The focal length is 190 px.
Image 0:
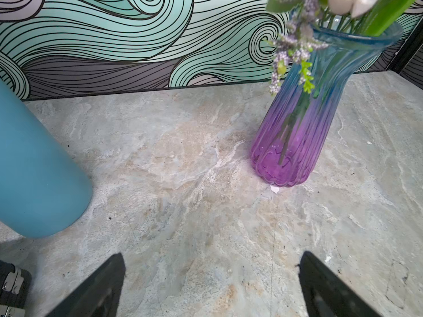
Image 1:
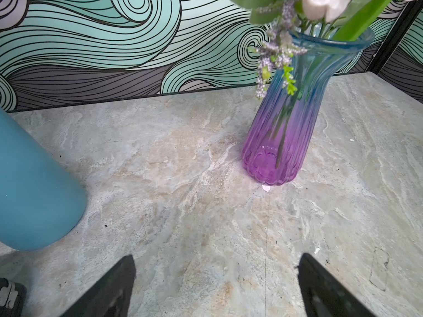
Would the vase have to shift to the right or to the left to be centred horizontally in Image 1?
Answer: Left
